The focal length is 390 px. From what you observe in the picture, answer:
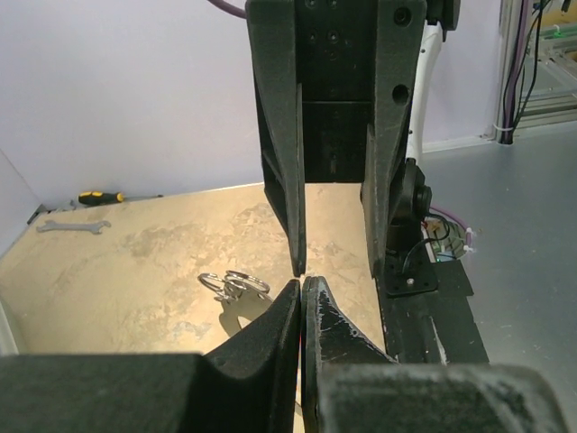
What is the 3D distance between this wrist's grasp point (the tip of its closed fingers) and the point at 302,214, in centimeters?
3.2

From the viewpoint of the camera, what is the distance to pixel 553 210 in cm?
56.5

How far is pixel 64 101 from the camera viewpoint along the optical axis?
31.34 inches

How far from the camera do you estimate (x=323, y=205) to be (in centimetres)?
71.8

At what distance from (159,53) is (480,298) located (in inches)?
26.24

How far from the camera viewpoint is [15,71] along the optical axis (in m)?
0.768

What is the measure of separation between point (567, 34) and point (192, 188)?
1118 mm

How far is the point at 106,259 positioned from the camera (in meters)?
0.728

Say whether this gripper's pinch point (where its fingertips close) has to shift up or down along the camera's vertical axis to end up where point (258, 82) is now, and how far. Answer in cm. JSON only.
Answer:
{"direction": "up", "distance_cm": 8.5}

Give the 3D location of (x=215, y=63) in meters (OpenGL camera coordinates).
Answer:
(-0.131, 0.277, -0.721)

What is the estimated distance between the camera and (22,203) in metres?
0.913

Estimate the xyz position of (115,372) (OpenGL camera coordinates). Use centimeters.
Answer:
(-1.5, -1.3, -3.5)

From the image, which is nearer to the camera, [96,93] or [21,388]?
[21,388]

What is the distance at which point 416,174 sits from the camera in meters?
0.472

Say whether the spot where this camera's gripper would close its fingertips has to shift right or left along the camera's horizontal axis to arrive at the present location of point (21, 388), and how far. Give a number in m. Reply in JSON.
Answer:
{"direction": "left", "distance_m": 0.030}

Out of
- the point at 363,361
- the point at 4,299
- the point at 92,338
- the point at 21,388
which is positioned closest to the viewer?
the point at 21,388

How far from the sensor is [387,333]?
18.74 inches

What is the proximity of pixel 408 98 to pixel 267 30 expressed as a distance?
0.069 metres

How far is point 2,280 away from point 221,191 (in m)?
0.417

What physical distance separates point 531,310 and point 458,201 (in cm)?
23.3

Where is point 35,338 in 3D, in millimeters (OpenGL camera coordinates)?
(-374, -182, -613)

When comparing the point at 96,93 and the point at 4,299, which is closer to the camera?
the point at 4,299

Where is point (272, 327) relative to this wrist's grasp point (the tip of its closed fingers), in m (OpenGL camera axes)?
(-0.011, -0.001, 0.054)

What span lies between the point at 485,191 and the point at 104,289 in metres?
0.662

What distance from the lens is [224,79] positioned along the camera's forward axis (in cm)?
73.8

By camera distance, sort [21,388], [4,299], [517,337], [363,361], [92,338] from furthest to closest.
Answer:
[4,299] > [92,338] > [517,337] > [363,361] > [21,388]

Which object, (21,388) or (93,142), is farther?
(93,142)
